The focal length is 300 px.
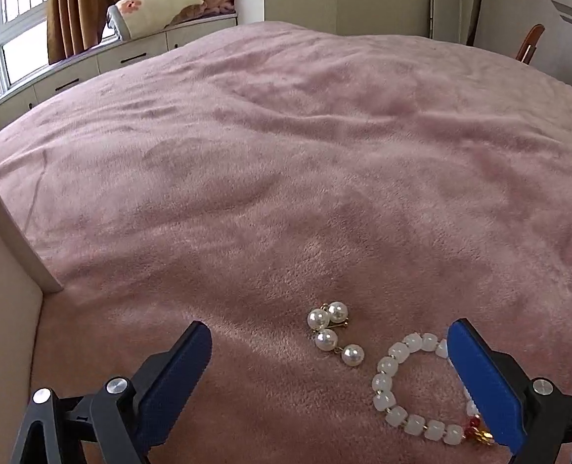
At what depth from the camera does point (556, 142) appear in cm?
20.9

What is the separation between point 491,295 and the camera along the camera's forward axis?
15.0cm

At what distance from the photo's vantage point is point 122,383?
7.4cm

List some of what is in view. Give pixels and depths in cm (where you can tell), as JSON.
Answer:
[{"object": "pearl earring", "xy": [326, 340], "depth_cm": 14.6}, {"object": "white bead bracelet", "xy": [411, 393]}, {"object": "pink blanket", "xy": [324, 156], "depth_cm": 25.2}]

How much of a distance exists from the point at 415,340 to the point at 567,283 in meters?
0.126

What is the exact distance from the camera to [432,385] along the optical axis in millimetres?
127

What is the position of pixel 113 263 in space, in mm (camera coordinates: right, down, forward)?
(-119, 21, 184)

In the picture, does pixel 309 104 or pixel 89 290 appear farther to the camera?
pixel 309 104

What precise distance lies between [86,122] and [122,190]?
0.225m

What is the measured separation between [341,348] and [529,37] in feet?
5.271

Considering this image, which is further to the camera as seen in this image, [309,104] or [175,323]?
[309,104]

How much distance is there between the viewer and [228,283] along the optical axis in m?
0.173

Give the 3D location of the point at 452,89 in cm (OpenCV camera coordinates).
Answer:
(18.0, -16.2, 27.5)

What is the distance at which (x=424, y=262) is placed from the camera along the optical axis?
172mm

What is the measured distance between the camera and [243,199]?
22.1 centimetres

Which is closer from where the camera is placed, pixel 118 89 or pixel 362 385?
pixel 362 385

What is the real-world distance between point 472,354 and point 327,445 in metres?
0.076

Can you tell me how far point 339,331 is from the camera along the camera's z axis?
15.1 cm
